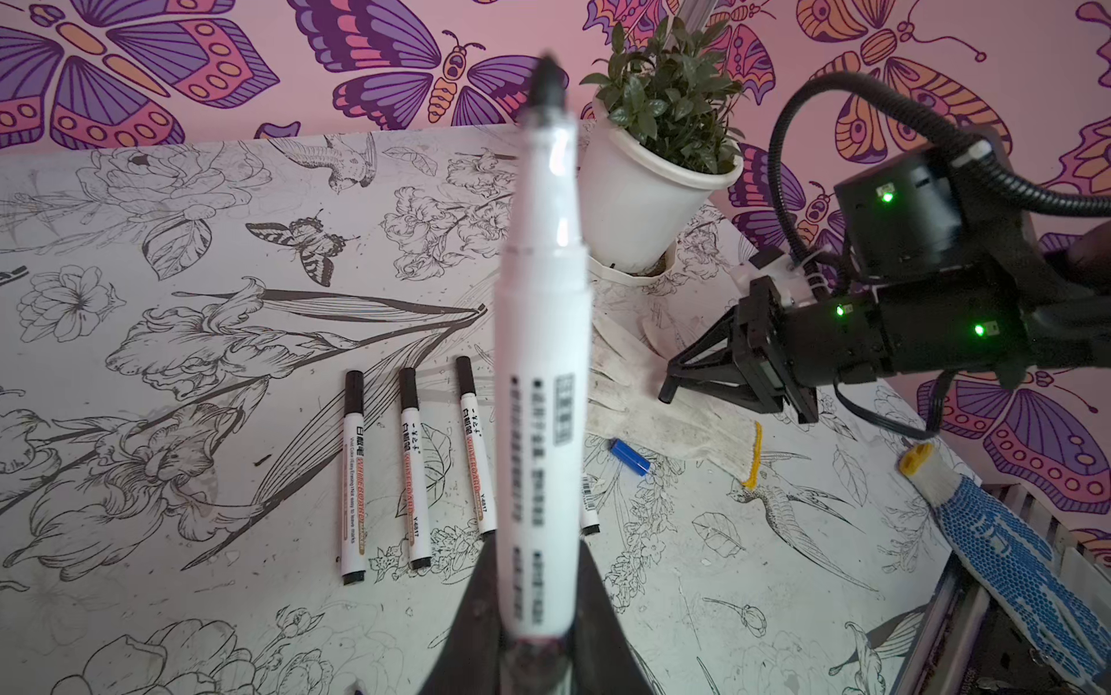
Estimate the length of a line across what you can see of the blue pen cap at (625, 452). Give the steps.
True span: about 3.8 cm
Opposite edges: (612, 442), (647, 471)
Apparent span = sqrt((647 - 612)^2 + (471 - 442)^2) = 45 px
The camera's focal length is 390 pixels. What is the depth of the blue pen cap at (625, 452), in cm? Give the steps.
Distance = focal length * true span / apparent span = 390 * 3.8 / 45 = 32.9 cm
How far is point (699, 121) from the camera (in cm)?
36.1
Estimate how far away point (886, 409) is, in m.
0.486
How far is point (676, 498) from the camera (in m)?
0.339
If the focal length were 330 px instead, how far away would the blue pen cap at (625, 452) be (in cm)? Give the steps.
Distance = focal length * true span / apparent span = 330 * 3.8 / 45 = 27.9 cm
